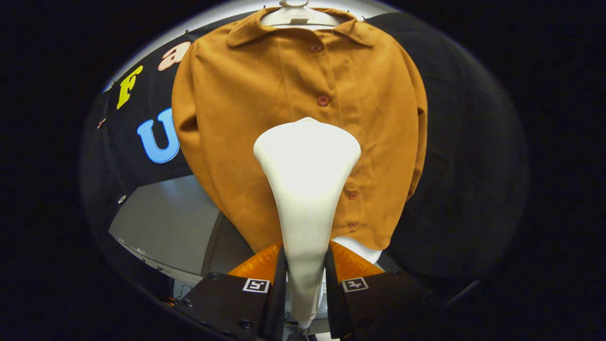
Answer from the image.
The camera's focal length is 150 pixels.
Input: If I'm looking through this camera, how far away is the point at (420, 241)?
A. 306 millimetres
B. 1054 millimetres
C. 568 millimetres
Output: C.
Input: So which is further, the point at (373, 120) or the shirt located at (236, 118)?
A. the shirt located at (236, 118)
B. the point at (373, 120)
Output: B.
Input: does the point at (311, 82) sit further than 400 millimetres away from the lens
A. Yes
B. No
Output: B.
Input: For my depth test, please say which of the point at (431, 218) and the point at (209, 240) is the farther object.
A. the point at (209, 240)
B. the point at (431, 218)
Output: B.
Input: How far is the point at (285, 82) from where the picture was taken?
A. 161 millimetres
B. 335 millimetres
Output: A.
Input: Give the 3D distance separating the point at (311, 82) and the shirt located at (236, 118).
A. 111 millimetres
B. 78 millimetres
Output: A.
